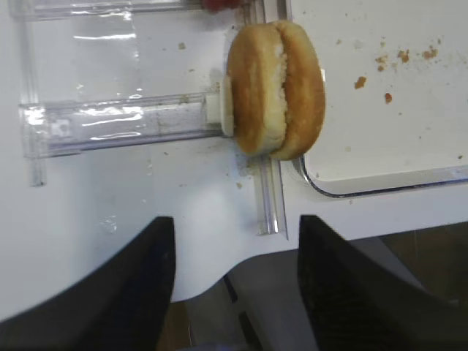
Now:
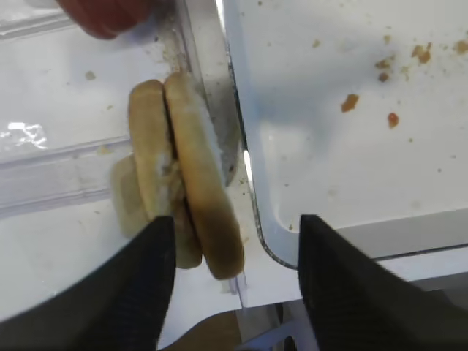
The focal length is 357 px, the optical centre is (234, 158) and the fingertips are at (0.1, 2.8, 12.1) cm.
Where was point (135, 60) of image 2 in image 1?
[216, 39]
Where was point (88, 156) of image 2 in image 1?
[170, 104]
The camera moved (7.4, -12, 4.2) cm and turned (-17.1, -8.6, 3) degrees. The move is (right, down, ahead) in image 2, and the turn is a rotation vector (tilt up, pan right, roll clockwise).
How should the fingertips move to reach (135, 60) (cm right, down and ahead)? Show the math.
Match in image 1: (216, 39)
Lens distortion: small
With the camera's turn undone = (216, 39) rotated by (17.1, 8.6, -3) degrees = (261, -98)
Parallax in y = -98 − 60 = -158 px
Pixels from centre = -98 − 158 = -256 px
Depth = (focal length × move down − pixels from centre × move ahead) / parallax = (357 × (-12) − (-256) × 4.2) / (-158) = (-4284 − (-1075.2)) / (-158) = -3208.8 / (-158) = 20.3 cm
Right of the camera = (x − centre x) × depth / focal length = (135 − 234) × 20.3 / 357 = -5.6 cm
Down from the camera = (y − centre y) × depth / focal length = (60 − 158) × 20.3 / 357 = -5.6 cm
Offset = (right, down, depth) − fingertips = (-5.6, -5.6, 20.3) − (0.1, 2.8, 12.1) = (-5.7, -8.4, 8.2) cm
Between the fingers? no
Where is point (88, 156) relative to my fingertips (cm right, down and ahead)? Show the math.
Match in image 1: (170, 104)
Lens distortion: small
With the camera's turn undone = (170, 104) rotated by (17.1, 8.6, -3) degrees = (215, -10)
Parallax in y = -10 − 156 = -166 px
Pixels from centre = -10 − 158 = -168 px
Depth = (focal length × move down − pixels from centre × move ahead) / parallax = (357 × (-12) − (-168) × 4.2) / (-166) = (-4284 − (-705.6)) / (-166) = -3578.4 / (-166) = 21.6 cm
Right of the camera = (x − centre x) × depth / focal length = (88 − 234) × 21.6 / 357 = -8.8 cm
Down from the camera = (y − centre y) × depth / focal length = (156 − 158) × 21.6 / 357 = -0.1 cm
Offset = (right, down, depth) − fingertips = (-8.8, -0.1, 21.6) − (0.1, 2.8, 12.1) = (-8.9, -2.9, 9.5) cm
Between the fingers? no
